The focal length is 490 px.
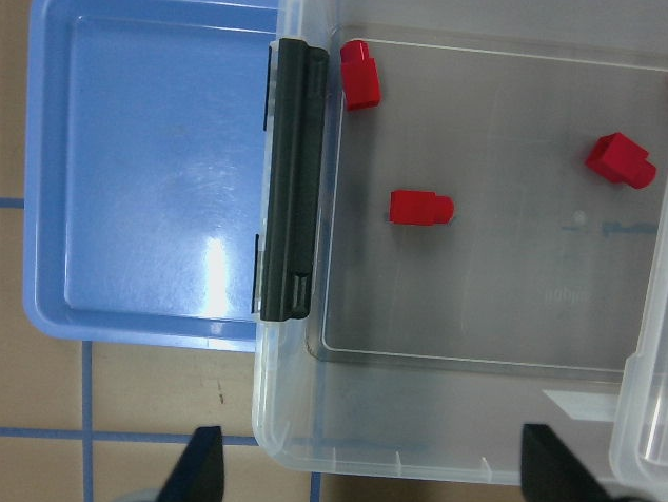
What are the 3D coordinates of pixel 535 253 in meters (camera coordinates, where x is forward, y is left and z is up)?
(0.491, -0.204, -0.003)

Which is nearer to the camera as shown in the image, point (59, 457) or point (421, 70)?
point (421, 70)

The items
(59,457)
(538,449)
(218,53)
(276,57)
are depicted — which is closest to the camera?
(538,449)

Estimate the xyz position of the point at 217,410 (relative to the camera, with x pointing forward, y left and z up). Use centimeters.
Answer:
(50.3, 12.0, -16.5)

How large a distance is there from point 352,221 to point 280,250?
18.1 cm

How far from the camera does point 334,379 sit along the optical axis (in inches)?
19.69

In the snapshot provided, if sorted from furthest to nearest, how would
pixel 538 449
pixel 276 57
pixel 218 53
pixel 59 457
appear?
pixel 59 457
pixel 218 53
pixel 276 57
pixel 538 449

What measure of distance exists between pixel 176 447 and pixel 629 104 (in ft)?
1.885

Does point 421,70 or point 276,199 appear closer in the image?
point 276,199

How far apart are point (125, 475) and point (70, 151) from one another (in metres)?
0.335

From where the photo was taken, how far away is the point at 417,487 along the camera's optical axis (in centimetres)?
51.1

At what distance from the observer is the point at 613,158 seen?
0.461 metres

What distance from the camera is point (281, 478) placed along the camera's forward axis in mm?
510

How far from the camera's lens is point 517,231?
48.8 centimetres

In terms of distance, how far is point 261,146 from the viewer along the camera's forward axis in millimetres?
481

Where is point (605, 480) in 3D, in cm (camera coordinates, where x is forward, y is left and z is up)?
(34.6, -19.5, -16.5)

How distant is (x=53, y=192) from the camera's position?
46.8cm

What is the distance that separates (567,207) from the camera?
1.597 ft

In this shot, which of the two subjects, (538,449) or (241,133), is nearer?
(538,449)

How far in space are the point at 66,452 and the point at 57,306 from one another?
0.514 ft

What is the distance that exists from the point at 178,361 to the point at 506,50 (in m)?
0.449

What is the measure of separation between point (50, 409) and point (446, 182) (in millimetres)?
464

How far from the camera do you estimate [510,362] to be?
50.0cm
